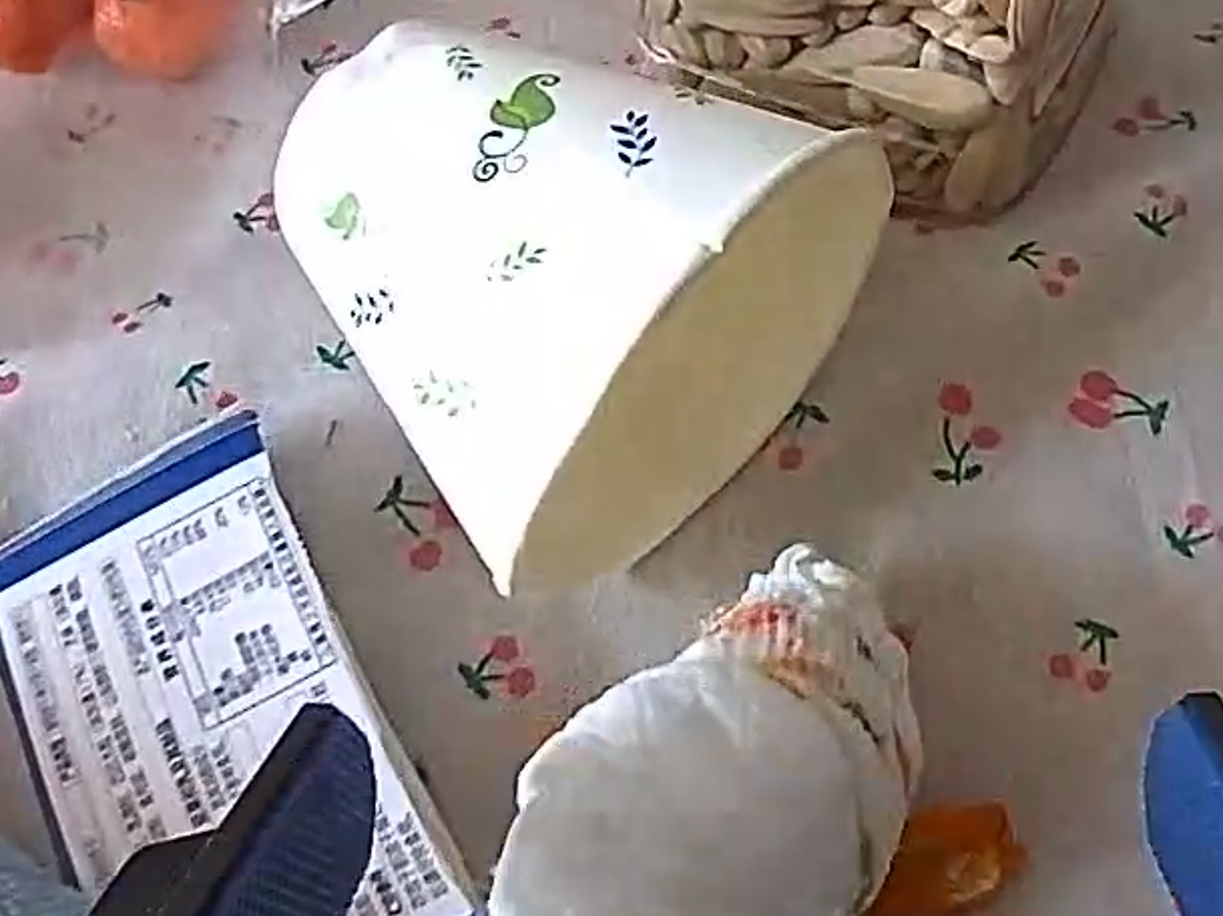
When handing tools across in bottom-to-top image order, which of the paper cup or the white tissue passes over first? The white tissue
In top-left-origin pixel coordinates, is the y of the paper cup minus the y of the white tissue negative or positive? Negative
